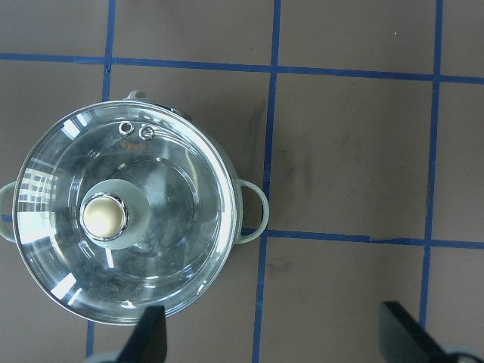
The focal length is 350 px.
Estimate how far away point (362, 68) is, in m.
0.508
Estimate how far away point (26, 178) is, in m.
0.379
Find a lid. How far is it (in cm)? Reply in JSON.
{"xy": [125, 211], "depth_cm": 31.9}
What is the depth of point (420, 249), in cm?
50.7
